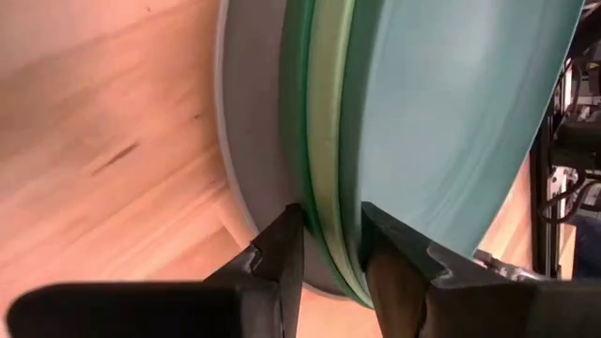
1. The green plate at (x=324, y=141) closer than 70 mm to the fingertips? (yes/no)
Yes.
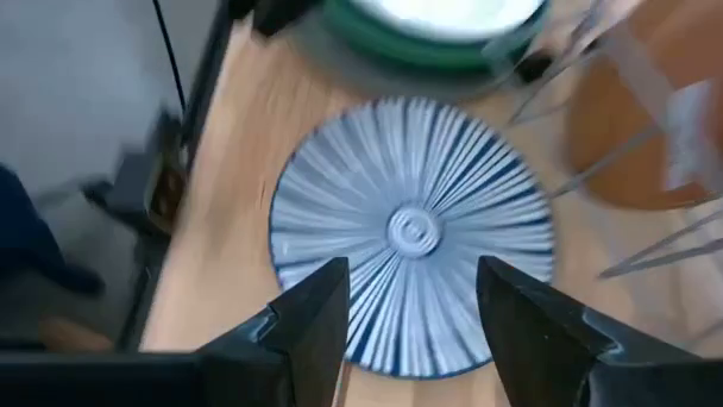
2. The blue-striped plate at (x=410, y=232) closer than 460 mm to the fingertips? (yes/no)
Yes.
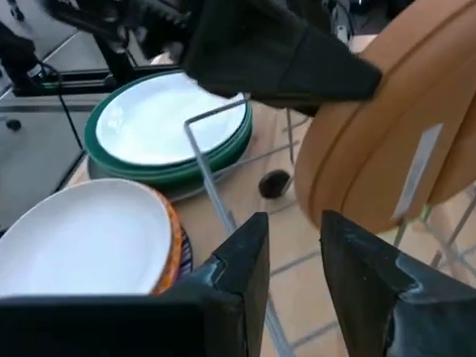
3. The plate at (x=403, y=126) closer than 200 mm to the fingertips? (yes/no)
Yes.
